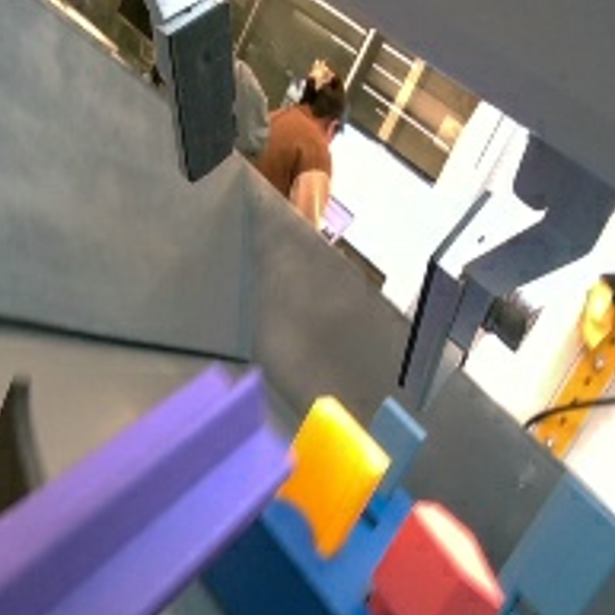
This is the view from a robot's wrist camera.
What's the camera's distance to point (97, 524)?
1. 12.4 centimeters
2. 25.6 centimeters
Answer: 1. 12.4 centimeters
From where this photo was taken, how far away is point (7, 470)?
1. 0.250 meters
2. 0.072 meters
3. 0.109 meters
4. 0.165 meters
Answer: 4. 0.165 meters
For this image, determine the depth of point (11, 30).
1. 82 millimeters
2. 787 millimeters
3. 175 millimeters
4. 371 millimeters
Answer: 4. 371 millimeters
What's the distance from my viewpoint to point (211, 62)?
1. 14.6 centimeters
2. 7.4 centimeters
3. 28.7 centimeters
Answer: 1. 14.6 centimeters
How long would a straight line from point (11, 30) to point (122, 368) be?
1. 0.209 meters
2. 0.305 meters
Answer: 1. 0.209 meters
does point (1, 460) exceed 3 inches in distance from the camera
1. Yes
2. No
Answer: 1. Yes
